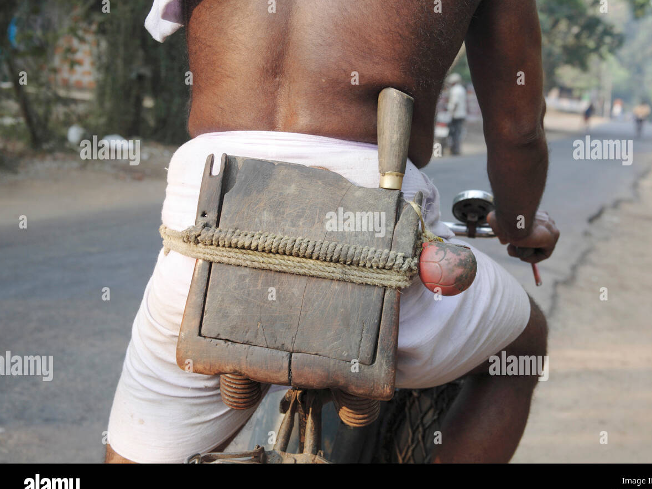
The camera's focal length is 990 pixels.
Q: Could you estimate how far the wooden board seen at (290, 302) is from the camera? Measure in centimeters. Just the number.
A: 108.2
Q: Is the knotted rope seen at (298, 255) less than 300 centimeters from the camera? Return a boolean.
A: true
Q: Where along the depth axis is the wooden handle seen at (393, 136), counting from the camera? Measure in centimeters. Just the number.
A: 113.8
